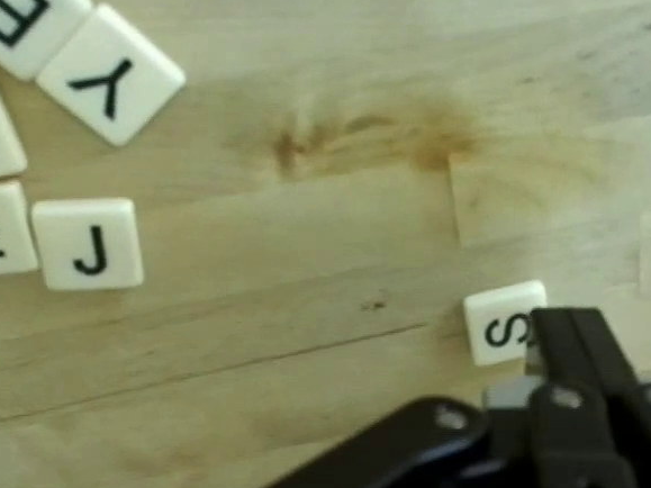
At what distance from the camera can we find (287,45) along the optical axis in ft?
0.51

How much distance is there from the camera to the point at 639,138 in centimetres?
17.0

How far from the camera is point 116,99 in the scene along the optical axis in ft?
0.51

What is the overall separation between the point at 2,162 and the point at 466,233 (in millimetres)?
92

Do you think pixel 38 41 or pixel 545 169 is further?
pixel 545 169

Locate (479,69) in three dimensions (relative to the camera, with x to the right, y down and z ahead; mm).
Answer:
(30, -34, 160)

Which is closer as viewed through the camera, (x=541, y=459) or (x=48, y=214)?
(x=541, y=459)

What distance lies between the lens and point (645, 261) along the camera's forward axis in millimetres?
185

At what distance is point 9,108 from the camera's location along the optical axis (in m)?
0.16

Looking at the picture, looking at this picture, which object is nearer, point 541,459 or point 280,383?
point 541,459

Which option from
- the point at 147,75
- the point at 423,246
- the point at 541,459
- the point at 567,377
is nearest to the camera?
the point at 541,459

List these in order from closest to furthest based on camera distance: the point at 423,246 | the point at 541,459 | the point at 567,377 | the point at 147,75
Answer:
the point at 541,459, the point at 567,377, the point at 147,75, the point at 423,246

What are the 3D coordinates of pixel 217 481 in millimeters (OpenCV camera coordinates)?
(-27, 60, 208)

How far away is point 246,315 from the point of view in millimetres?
184

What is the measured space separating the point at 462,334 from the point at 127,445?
84 millimetres

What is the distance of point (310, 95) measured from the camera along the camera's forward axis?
16.1 cm

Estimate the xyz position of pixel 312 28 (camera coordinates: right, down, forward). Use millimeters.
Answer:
(-2, -39, 154)

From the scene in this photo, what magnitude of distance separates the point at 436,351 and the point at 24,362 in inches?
3.60

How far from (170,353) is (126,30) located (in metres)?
0.07

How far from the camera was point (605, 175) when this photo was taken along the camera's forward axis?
173mm

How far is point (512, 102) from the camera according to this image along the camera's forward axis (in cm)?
16.4

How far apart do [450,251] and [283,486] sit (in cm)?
8.7

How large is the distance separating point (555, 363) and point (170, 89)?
84 millimetres
